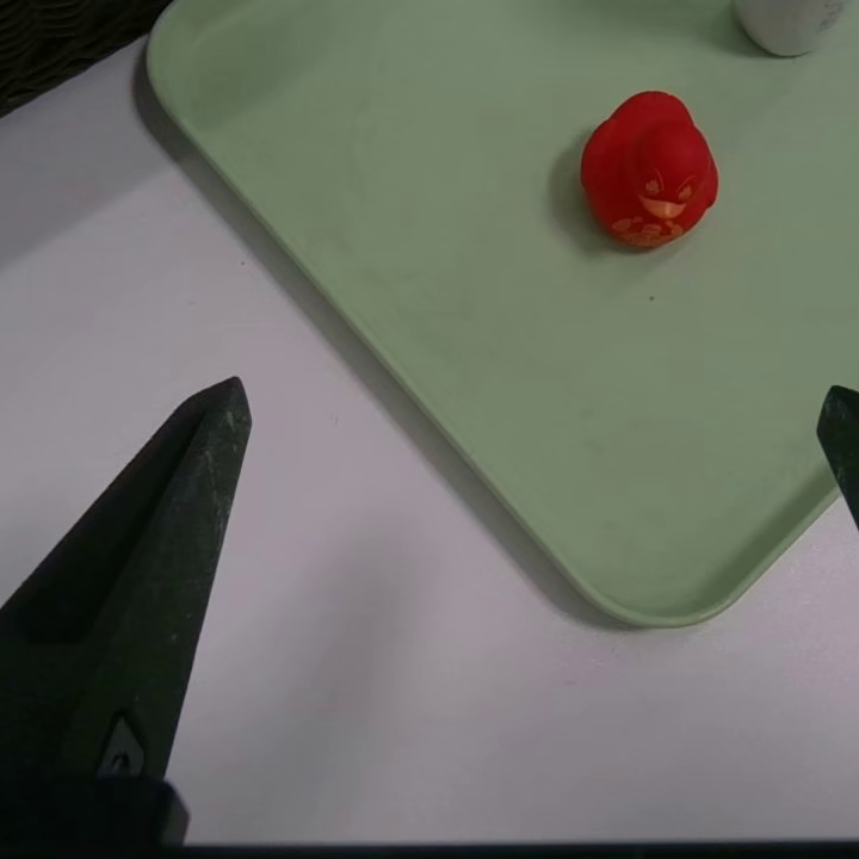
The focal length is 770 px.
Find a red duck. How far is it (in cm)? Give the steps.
Pixel: (648, 159)
Edge pixels: (611, 115), (683, 233)
Apparent size = sqrt((683 - 611)^2 + (233 - 115)^2) = 138 px
True size ≈ 4.6 cm
Depth = focal length * true size / apparent size = 770 * 4.6 / 138 = 25.7 cm
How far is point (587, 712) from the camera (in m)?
0.225
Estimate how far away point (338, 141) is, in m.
0.267
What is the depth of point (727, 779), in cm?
22.4
